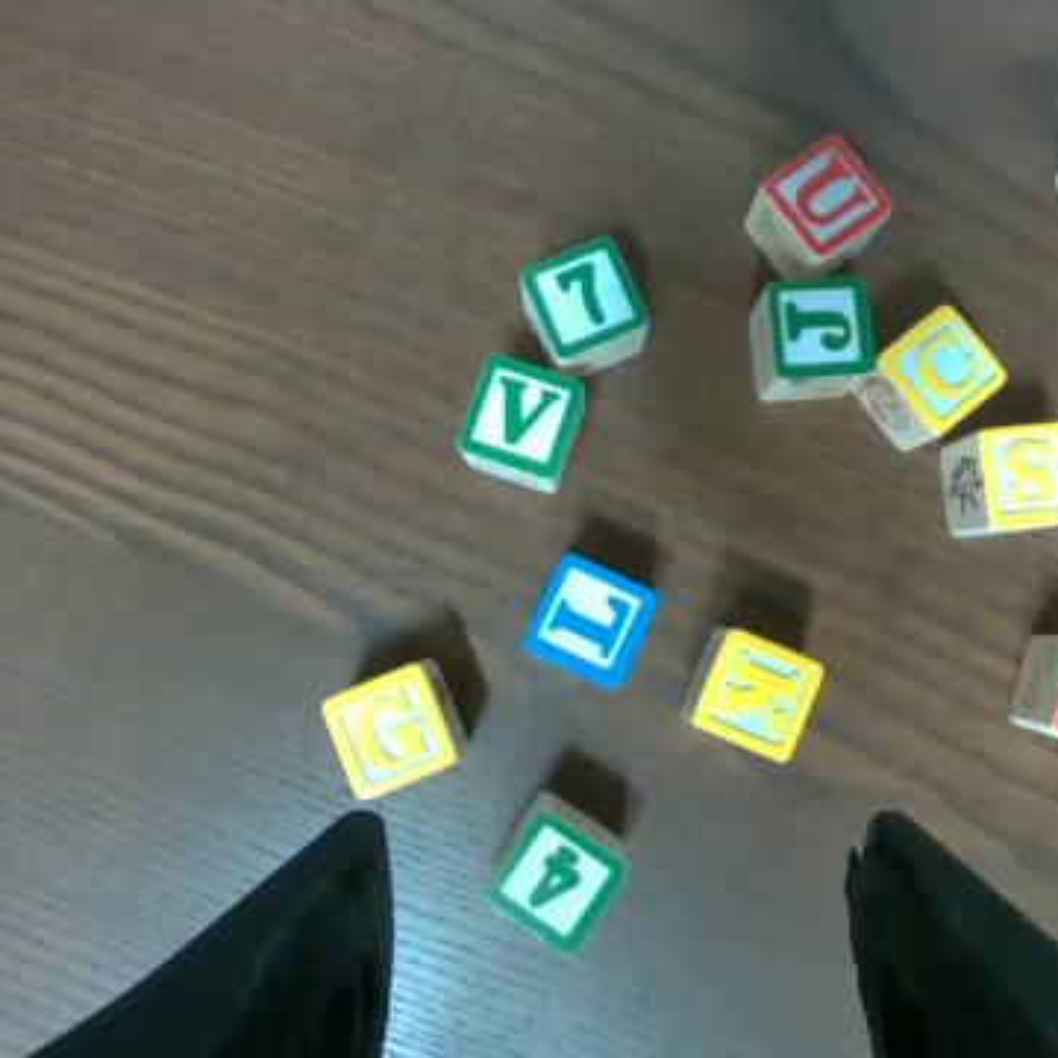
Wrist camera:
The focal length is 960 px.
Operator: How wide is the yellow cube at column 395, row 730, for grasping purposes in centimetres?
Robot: 3.3 cm
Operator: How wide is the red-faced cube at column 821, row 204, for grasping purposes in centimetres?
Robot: 3.8 cm
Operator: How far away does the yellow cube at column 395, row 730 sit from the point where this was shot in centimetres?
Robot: 26.6 cm
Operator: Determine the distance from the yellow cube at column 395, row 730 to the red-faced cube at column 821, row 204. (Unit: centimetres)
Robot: 19.8 cm
